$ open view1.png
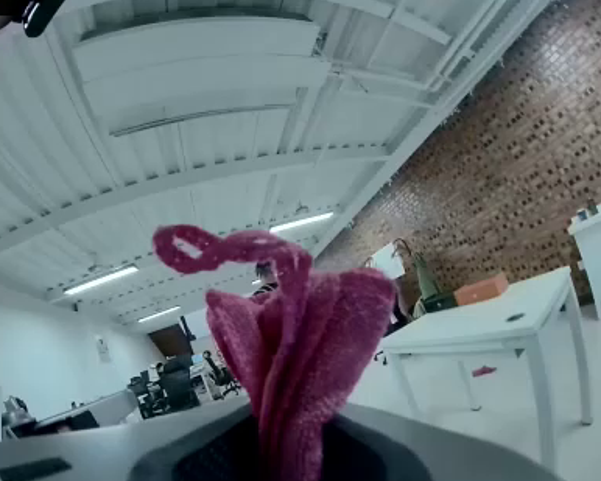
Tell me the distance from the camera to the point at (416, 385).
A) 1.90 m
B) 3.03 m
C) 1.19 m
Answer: A) 1.90 m
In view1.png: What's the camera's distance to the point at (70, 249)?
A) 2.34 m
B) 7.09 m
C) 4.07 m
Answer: A) 2.34 m
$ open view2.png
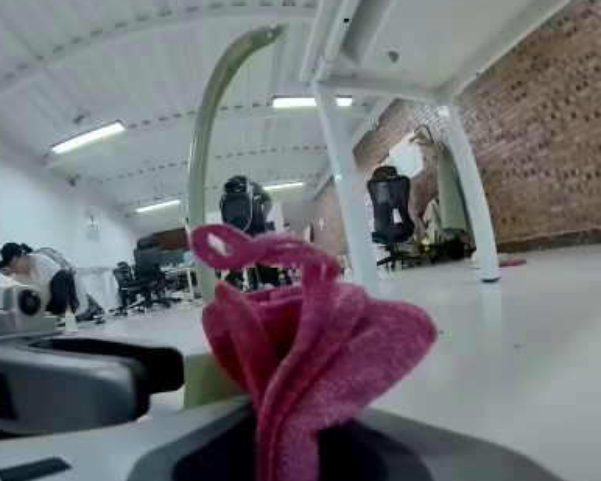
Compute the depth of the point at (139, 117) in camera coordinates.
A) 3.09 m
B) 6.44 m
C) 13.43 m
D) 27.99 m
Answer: A) 3.09 m
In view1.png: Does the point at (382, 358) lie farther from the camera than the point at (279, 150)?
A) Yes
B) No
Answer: A) Yes
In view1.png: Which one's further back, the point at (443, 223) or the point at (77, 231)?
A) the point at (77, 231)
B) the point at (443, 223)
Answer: B) the point at (443, 223)
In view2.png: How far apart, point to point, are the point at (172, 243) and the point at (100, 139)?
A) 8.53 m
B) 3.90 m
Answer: B) 3.90 m
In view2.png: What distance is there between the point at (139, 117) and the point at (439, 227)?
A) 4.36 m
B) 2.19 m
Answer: A) 4.36 m
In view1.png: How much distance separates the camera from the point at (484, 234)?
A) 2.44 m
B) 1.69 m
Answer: A) 2.44 m
